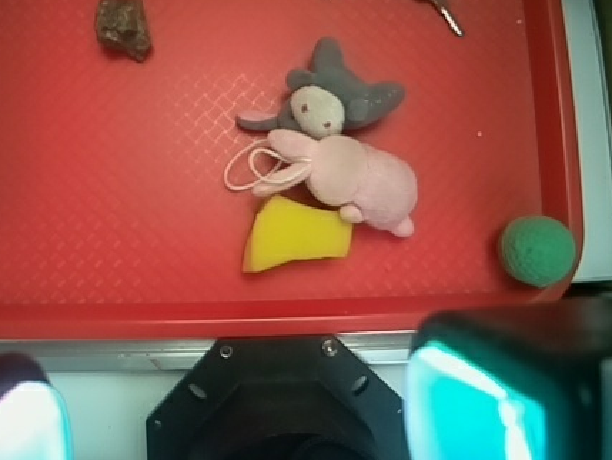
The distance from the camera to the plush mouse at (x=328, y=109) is 247 mm.
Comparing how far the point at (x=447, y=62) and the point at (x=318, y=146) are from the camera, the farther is the point at (x=447, y=62).
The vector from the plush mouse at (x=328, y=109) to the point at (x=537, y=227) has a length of 139 mm.
